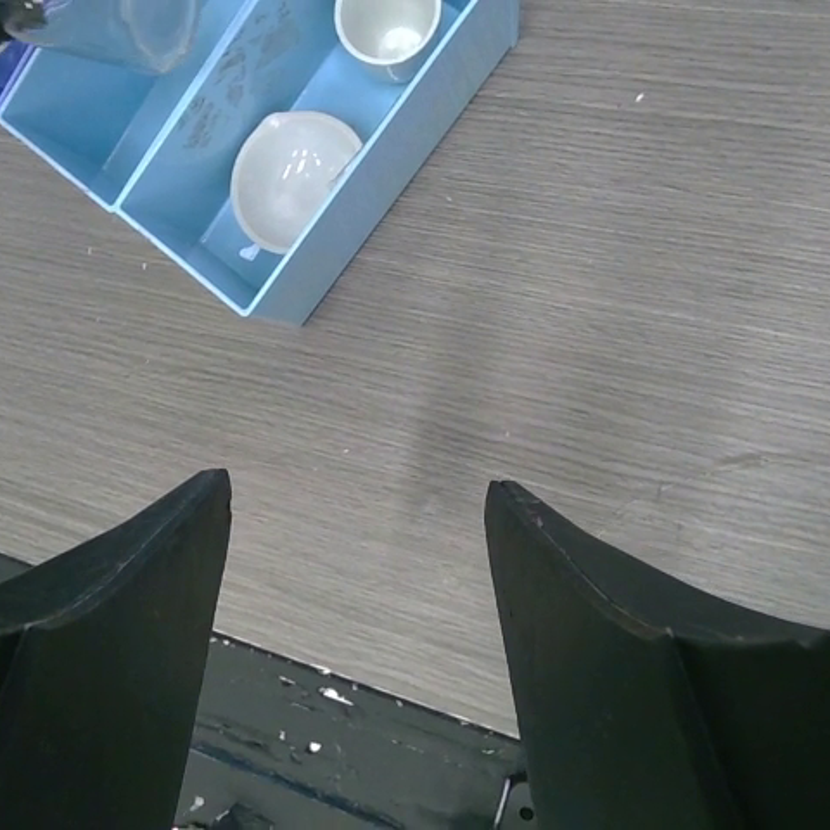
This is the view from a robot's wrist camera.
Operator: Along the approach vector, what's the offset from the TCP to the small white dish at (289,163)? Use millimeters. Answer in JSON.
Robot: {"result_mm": 201}
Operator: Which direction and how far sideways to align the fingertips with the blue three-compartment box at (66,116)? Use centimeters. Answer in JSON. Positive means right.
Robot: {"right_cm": -13.9}
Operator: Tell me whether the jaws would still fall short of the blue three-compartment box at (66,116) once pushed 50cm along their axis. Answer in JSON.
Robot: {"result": false}
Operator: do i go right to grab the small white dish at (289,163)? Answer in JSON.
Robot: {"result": false}
